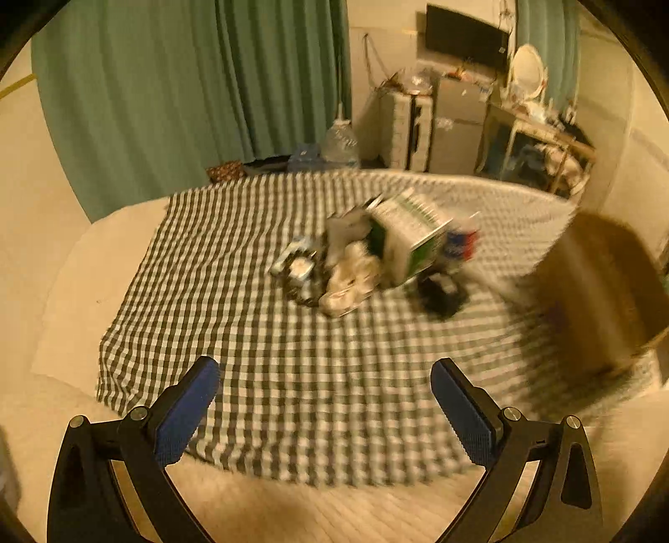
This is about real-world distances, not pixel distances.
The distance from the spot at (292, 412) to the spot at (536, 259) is 0.460 metres.
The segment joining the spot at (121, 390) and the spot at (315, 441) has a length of 0.264 metres.
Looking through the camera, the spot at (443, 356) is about 0.265 metres away.
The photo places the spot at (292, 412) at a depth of 0.241 metres.
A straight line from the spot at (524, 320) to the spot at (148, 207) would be 0.763 metres long.
